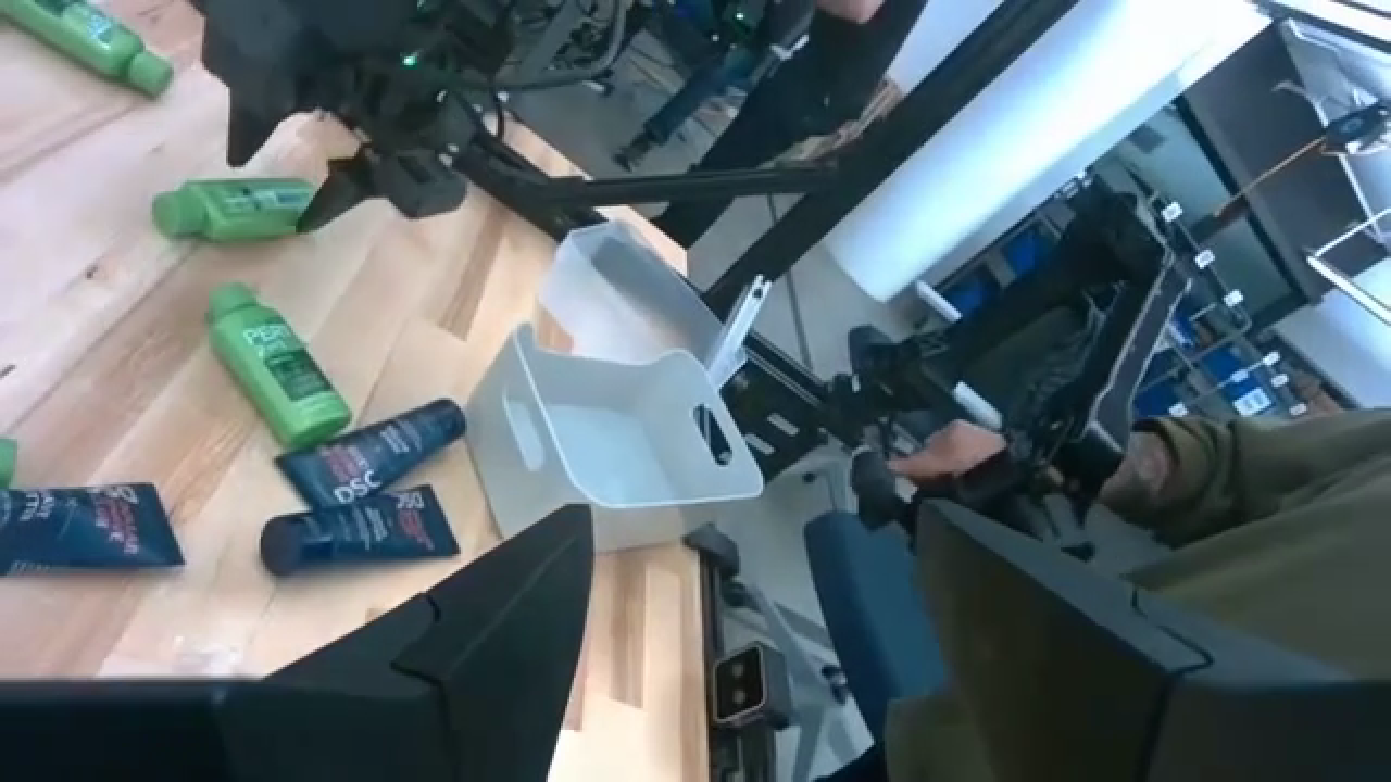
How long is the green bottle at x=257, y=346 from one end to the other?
4.0 inches
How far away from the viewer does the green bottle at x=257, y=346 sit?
14.6 inches
